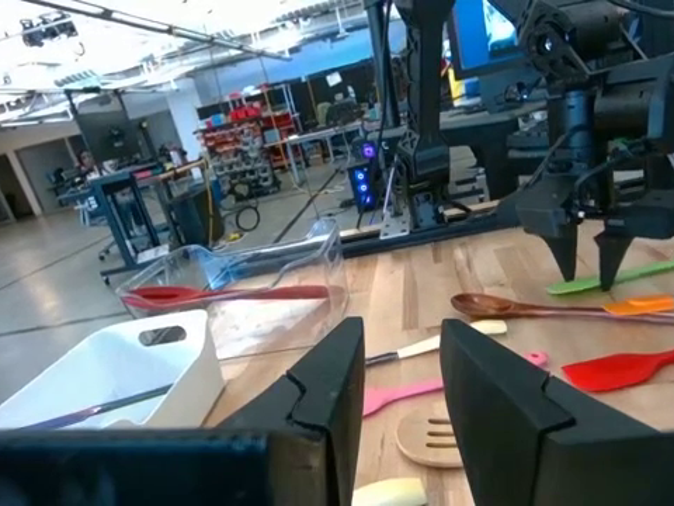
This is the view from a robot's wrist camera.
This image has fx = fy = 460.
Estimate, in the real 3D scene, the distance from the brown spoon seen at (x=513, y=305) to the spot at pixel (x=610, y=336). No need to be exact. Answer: I'd say 3in.
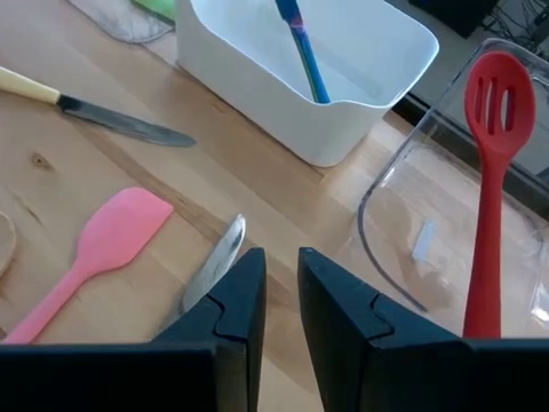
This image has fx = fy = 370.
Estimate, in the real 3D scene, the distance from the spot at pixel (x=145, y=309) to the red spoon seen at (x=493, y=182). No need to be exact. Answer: I'd say 10in.
